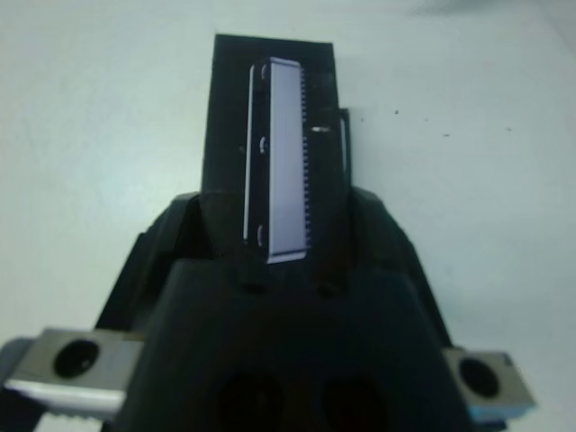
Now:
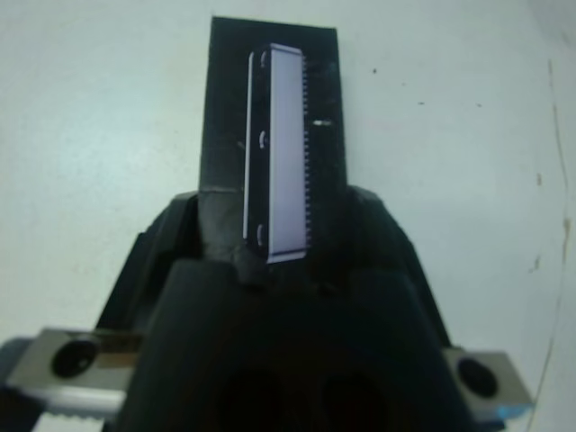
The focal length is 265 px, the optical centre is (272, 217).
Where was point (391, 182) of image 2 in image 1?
[426, 221]
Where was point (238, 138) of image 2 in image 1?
moved
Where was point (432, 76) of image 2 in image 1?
[456, 117]
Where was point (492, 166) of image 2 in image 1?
[535, 195]
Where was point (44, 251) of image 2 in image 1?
hidden
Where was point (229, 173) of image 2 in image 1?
moved
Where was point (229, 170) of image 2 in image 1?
moved
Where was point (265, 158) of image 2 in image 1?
moved
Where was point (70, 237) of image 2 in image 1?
hidden
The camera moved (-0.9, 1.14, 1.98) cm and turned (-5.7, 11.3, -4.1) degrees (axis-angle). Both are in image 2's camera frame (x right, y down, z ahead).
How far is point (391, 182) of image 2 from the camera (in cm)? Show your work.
In image 1: (426, 221)
Lens distortion: small
Corrected for the turn = (426, 221) rotated by (5.7, -11.3, 4.1) degrees = (363, 204)
Shift in x = 363 − 391 = -28 px
Pixels from centre = 363 − 272 = 91 px
Depth = (focal length × move right − pixels from centre × move ahead) ÷ shift = (265 × (-0.9) − 91 × 1.98) ÷ (-28) = (-238.5 − 180.18) ÷ (-28) = -418.68 ÷ (-28) = 15.0 cm
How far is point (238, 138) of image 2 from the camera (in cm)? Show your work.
In image 1: it moved, so can't triangulate
Depth ≈ 10.4 cm
